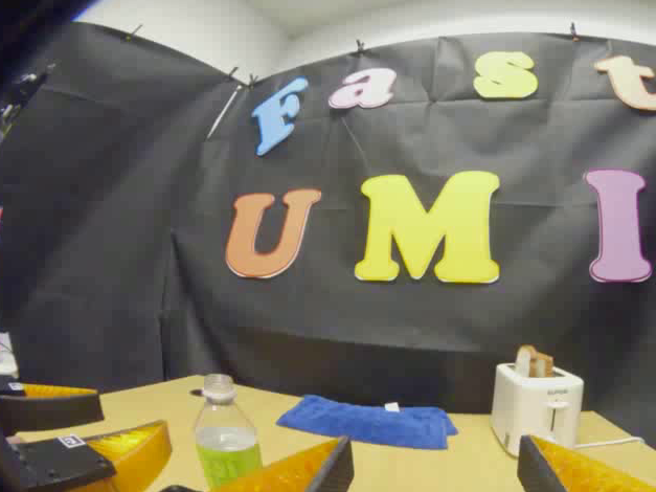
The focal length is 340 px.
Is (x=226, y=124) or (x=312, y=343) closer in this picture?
(x=312, y=343)

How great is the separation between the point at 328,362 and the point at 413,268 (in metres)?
0.35

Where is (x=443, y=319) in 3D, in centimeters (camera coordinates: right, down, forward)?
(25.9, 19.1, 70.7)

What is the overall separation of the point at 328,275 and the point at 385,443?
498 mm

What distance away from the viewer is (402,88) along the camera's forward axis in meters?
1.01

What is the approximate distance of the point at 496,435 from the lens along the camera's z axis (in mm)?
497

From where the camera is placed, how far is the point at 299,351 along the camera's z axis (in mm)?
852

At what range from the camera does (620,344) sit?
0.49 metres

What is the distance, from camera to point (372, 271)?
829 millimetres

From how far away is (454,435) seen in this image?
0.53 metres

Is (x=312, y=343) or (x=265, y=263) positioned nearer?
(x=312, y=343)

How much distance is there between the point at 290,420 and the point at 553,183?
0.87 metres

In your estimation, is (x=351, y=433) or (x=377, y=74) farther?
(x=377, y=74)

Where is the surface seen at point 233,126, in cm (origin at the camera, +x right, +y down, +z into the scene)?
(-44.5, -58.4, 133.2)

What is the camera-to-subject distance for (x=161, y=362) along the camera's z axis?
106.4 cm

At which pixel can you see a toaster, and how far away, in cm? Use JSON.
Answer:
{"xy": [538, 405], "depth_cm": 38.1}

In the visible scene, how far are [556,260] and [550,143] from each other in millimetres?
378

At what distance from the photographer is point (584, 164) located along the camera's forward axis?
633 millimetres

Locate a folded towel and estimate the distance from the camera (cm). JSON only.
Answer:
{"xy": [367, 423], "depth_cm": 58.6}
